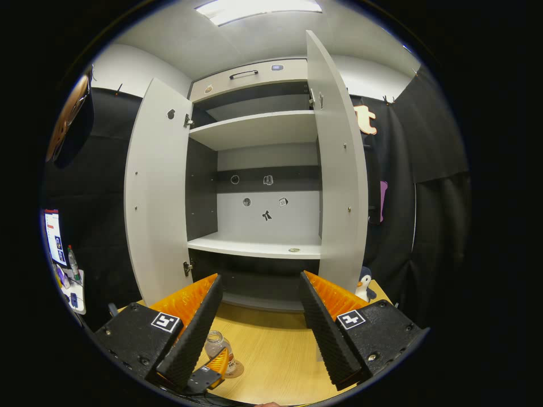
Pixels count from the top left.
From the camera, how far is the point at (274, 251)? 19.0 inches
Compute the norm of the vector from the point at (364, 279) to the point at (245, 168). 29.4 inches
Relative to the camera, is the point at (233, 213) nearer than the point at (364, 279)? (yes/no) no
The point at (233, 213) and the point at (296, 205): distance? 12.1 inches
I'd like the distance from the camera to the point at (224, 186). 33.2 inches
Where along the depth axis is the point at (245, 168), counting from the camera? 31.9 inches
